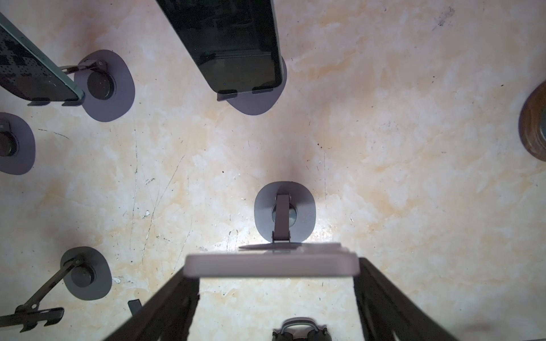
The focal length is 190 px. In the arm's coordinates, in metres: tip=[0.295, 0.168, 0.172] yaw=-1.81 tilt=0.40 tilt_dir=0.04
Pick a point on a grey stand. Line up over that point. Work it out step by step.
Grey stand: pixel (253, 103)
Where the gripper would land: (287, 201)
Gap right in the image ≈ -0.046 m
Gap up in the image ≈ 0.112 m
Image right, in the arm's axes = (cos(yaw), sin(yaw)) = (cos(-1.81), sin(-1.81)) = (-0.237, -0.972)
Image up, in the arm's axes = (-sin(yaw), cos(yaw)) = (0.972, -0.237)
Move = gap right × image right + gap up × image up = -0.046 × (-0.237, -0.972) + 0.112 × (0.972, -0.237) = (0.120, 0.018) m
Target = tip + move = (0.295, 0.168) + (0.120, 0.018) = (0.415, 0.186) m
Length of the move = √(0.120² + 0.018²) = 0.121 m
Lined up before moving (within 0.02 m)? 0.121 ≥ 0.02, so no
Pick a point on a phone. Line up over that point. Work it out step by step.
Phone: pixel (226, 31)
Where the gripper would land: (287, 201)
Gap right in the image ≈ -0.040 m
Gap up in the image ≈ 0.135 m
Image right, in the arm's axes = (cos(yaw), sin(yaw)) = (cos(-1.81), sin(-1.81)) = (-0.237, -0.972)
Image up, in the arm's axes = (-sin(yaw), cos(yaw)) = (0.972, -0.237)
Move = gap right × image right + gap up × image up = -0.040 × (-0.237, -0.972) + 0.135 × (0.972, -0.237) = (0.141, 0.007) m
Target = tip + move = (0.295, 0.168) + (0.141, 0.007) = (0.436, 0.175) m
Length of the move = √(0.141² + 0.007²) = 0.141 m
Lined up before moving (within 0.02 m)? 0.141 ≥ 0.02, so no
